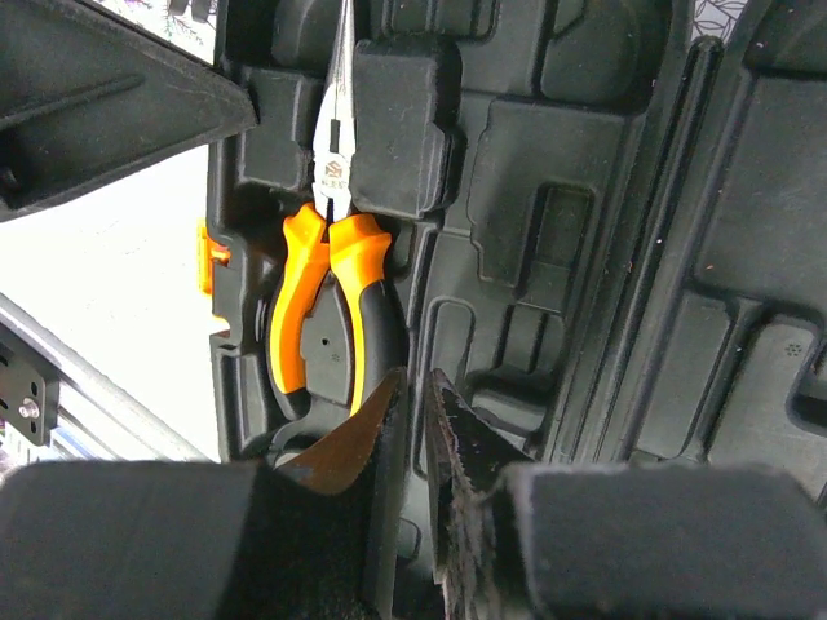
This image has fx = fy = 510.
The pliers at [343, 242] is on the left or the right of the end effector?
left

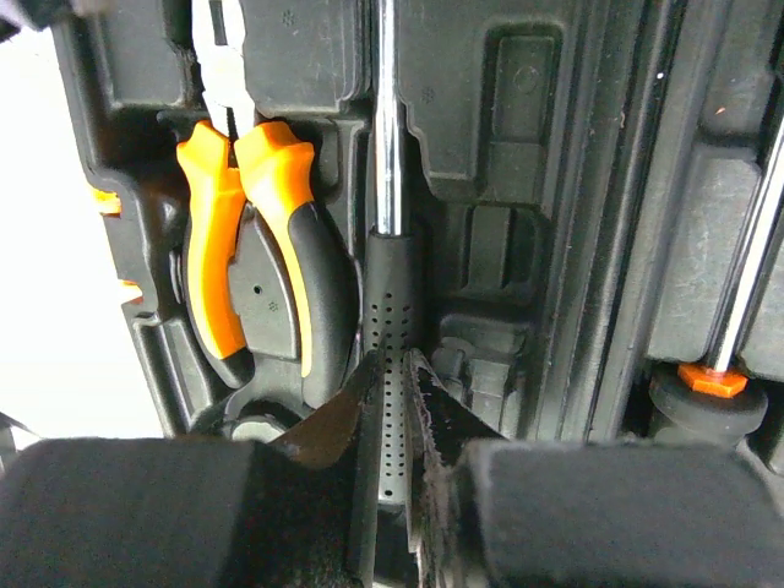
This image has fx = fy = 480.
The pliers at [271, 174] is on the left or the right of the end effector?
left

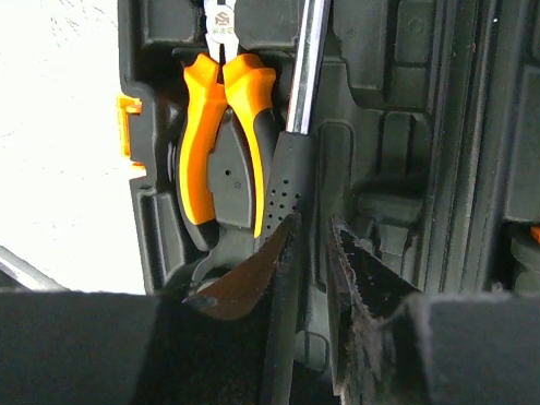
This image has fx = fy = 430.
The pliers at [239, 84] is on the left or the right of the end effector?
left

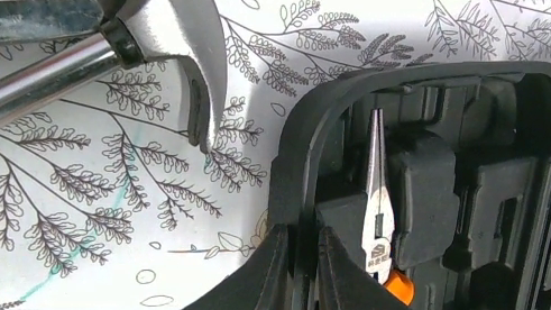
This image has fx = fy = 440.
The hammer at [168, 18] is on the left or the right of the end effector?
left

